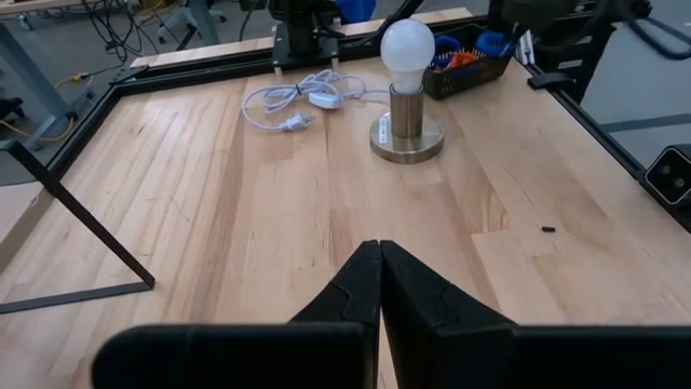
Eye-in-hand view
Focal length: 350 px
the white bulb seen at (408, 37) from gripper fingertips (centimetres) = 32
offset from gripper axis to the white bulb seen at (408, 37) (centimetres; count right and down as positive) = [5, -9]
